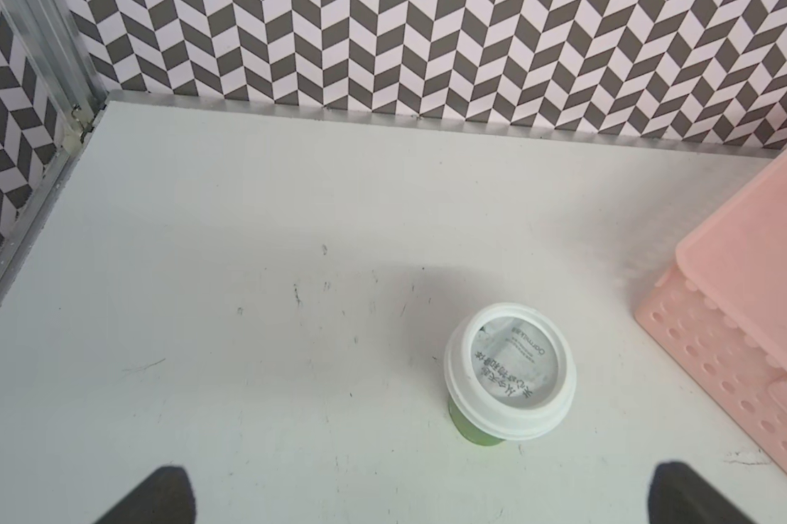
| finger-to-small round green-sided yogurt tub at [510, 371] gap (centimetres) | 18.8 |
